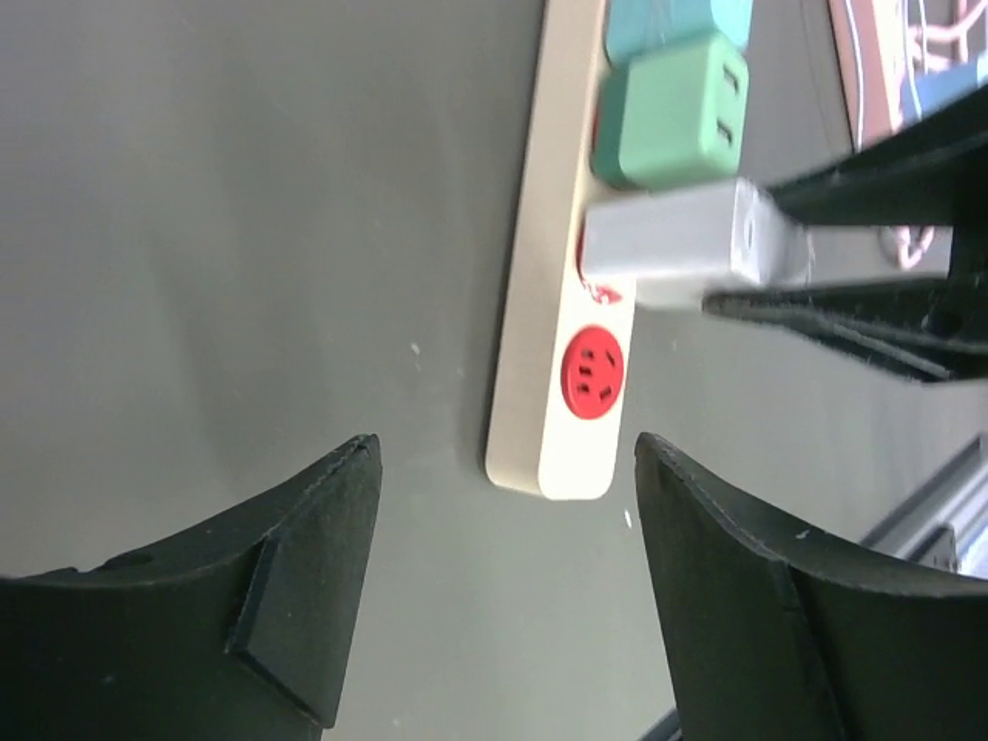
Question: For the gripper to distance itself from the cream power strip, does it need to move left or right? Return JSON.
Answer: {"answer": "left"}

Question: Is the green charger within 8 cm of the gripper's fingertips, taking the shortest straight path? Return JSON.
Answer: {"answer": false}

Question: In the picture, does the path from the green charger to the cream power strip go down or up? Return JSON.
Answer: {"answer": "down"}

